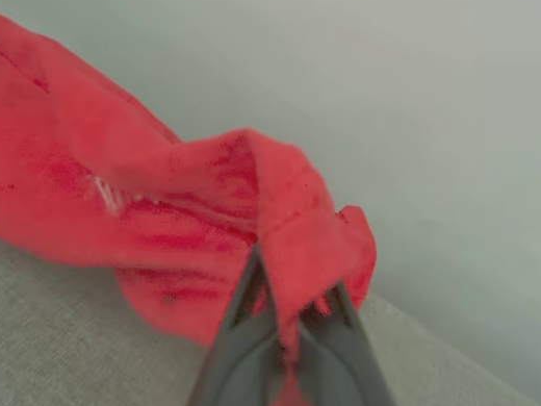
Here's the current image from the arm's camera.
How far away from the viewer does pixel (126, 65) sit? Answer in centimeters.
43.9
Tell me how far into the scene pixel (405, 174) sits, measured from the camera. Answer in centimeters.
36.7
Estimate how far from the lens pixel (467, 23) is. Answer in centimeters.
28.9
From where the camera is, is pixel (533, 194) the more distant one compared to pixel (530, 36)?
yes
Work out how far pixel (249, 53) is from the camera's viewpoint. Answer in centimeters.
37.3
So how far away from us is pixel (432, 228) in this picture? Answer in centimeters.
38.4
What is the true 3D distance from pixel (533, 194) to pixel (530, 36)? Answer in centimeters.
10.4
